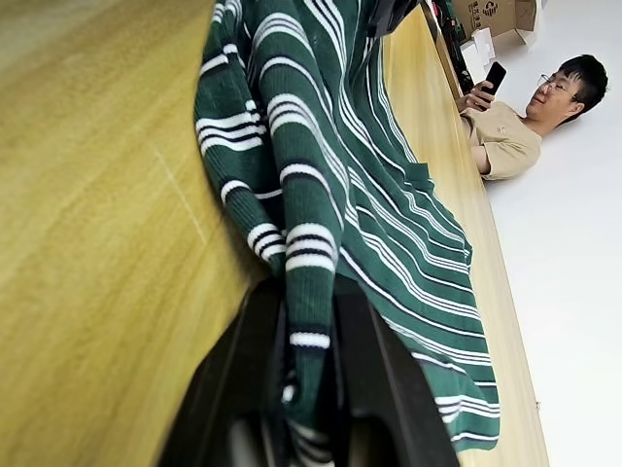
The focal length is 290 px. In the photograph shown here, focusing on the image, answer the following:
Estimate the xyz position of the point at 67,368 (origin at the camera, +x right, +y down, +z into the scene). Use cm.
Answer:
(-4.9, 2.3, 5.8)

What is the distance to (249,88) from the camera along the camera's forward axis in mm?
95

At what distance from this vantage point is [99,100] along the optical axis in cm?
7.4

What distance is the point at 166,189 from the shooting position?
81mm

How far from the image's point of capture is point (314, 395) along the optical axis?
0.06 meters

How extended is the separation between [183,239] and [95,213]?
0.02 m

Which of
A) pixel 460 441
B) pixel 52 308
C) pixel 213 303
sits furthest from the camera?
pixel 460 441

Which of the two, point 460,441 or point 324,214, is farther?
point 460,441

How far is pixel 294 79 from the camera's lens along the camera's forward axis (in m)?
0.09

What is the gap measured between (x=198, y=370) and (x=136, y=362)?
0.01 m

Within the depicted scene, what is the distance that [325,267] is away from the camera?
0.07 m

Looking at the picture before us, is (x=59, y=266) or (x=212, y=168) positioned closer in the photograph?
(x=59, y=266)

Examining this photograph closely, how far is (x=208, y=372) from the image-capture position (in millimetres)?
64

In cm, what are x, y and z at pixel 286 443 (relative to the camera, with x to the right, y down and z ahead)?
(-0.6, 4.3, 6.6)

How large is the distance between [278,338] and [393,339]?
0.082 feet

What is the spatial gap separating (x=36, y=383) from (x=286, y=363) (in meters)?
0.05

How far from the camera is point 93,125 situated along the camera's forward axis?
72 millimetres

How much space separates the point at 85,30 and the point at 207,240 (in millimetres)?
62

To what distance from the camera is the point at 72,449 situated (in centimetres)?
5.6

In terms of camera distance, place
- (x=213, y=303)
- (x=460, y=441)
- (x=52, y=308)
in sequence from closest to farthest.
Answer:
(x=52, y=308) < (x=213, y=303) < (x=460, y=441)

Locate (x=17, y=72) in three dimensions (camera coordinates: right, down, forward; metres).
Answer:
(-0.064, -0.038, 0.061)

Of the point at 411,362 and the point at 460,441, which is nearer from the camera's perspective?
the point at 411,362

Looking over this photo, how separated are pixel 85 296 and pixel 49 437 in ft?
0.09
